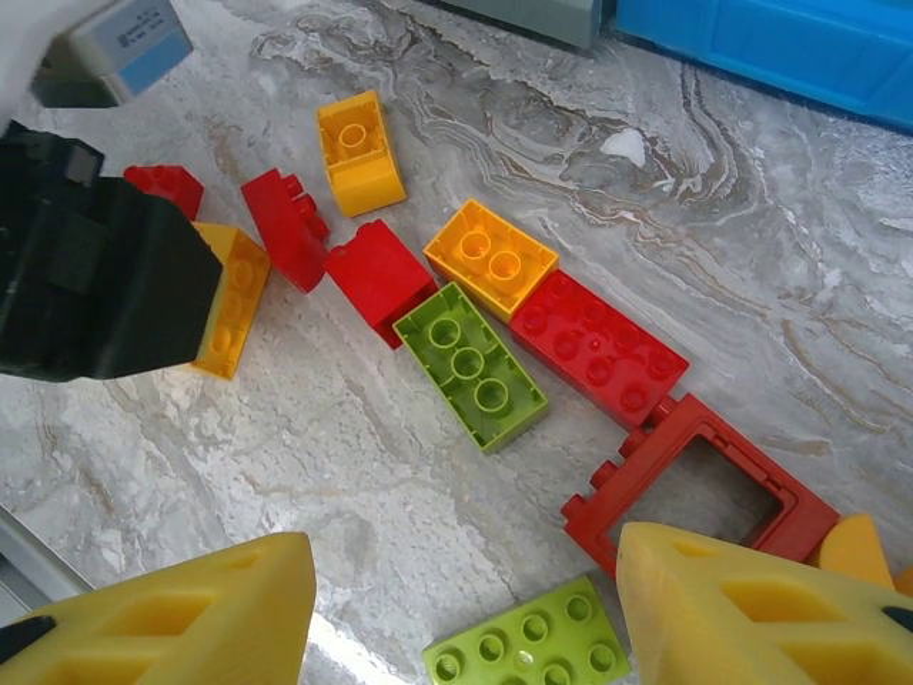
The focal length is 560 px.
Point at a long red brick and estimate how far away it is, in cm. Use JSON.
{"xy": [599, 343], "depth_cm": 21.3}
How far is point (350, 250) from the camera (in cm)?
23.2
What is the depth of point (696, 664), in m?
0.065
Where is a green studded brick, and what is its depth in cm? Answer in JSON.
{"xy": [528, 650], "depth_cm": 18.4}
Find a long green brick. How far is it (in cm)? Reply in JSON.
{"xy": [471, 364], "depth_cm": 22.7}
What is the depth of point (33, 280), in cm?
13.9
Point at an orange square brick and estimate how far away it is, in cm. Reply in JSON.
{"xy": [490, 257], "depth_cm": 23.1}
